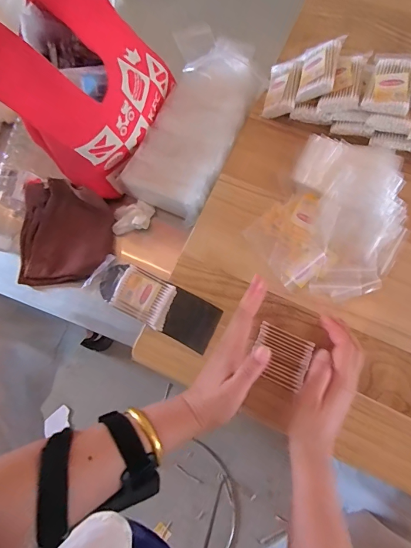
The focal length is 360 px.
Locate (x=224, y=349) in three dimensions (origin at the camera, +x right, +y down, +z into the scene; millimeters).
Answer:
(22, 81, 398)

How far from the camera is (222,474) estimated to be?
88.6 cm

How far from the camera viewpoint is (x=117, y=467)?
343 mm

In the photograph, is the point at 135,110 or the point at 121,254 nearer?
the point at 135,110

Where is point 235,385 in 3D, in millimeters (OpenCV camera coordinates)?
(31, 109, 363)

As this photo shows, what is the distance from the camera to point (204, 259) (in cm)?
49.6

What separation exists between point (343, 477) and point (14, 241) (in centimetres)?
58.7

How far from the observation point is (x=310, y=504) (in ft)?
1.126

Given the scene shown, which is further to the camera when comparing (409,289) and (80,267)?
(80,267)

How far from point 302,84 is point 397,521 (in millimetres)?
572

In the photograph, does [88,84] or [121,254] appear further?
[121,254]

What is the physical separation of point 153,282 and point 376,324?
29.1 cm

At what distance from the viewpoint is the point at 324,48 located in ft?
1.541

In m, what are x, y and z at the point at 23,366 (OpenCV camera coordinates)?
(-0.282, 0.144, 0.600)

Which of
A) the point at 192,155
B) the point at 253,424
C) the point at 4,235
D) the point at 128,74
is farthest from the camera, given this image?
the point at 253,424

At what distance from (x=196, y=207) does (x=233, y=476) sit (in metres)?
0.701

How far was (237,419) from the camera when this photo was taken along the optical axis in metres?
0.917

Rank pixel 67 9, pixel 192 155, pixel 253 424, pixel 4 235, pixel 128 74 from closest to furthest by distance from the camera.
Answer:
pixel 67 9 < pixel 128 74 < pixel 192 155 < pixel 4 235 < pixel 253 424

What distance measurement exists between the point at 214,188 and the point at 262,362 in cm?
26.2

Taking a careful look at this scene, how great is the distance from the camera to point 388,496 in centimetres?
45.7

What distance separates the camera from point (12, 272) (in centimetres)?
58.4

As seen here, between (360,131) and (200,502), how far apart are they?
2.831 feet

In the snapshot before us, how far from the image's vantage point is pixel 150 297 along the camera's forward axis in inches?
19.15
